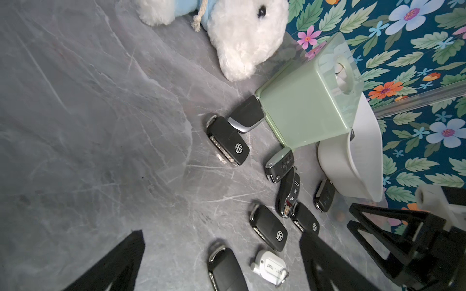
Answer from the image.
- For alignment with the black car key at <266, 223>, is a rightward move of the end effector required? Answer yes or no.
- yes
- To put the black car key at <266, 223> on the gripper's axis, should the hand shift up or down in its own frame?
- It's down in the gripper's frame.
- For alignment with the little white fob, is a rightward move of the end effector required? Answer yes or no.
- yes
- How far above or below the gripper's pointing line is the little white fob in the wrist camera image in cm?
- I'd say 13.4 centimetres down.
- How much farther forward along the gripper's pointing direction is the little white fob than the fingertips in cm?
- Still 5.7 centimetres.
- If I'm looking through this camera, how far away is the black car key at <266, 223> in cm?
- It's about 21.4 centimetres away.
